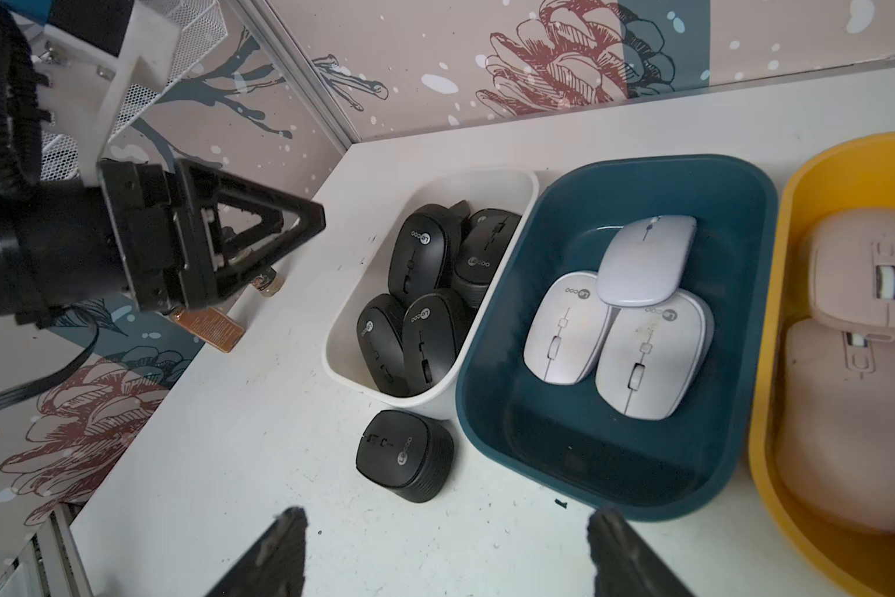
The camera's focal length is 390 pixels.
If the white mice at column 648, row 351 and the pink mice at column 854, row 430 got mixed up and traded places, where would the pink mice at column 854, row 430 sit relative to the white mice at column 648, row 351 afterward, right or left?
Left.
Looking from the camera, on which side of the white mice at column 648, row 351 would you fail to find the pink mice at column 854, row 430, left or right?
Left.
